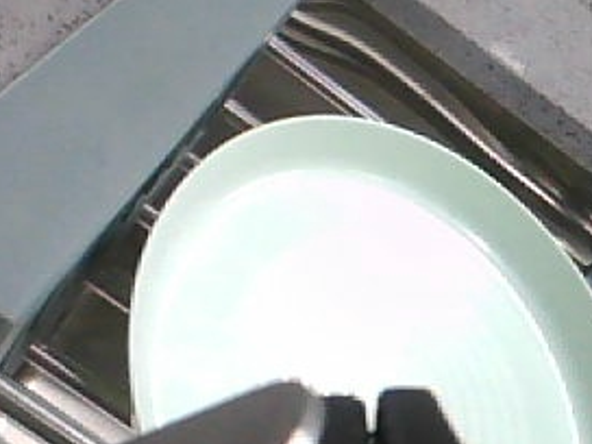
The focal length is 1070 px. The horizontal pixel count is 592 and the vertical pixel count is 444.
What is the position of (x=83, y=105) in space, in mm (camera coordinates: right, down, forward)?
(-53, -29, 274)

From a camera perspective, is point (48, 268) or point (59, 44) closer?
point (48, 268)

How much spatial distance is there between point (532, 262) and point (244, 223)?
109 millimetres

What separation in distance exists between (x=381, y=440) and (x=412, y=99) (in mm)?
337

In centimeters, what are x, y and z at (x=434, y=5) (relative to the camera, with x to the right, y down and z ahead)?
(5.4, -8.4, 41.5)

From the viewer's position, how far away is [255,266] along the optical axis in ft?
1.134

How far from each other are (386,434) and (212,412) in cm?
1.9

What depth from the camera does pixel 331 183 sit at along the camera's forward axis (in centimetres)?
37.6

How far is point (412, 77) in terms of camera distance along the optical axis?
1.403 ft

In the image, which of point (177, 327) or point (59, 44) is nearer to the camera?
point (59, 44)

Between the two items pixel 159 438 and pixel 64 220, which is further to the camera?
pixel 64 220

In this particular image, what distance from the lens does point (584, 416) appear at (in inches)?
14.56

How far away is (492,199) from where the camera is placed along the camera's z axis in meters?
0.382

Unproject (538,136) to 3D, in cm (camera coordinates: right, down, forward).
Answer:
(9.6, -3.4, 41.9)

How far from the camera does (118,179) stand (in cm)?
26.4

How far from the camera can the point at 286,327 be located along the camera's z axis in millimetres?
340

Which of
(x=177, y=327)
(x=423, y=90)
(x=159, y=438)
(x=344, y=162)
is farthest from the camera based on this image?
(x=423, y=90)

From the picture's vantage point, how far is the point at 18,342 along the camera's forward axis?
0.797 feet

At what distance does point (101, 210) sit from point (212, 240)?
88 mm

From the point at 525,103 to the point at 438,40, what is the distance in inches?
1.66

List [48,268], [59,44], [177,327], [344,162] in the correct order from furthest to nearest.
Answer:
[344,162] → [177,327] → [59,44] → [48,268]

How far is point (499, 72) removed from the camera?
0.413 m
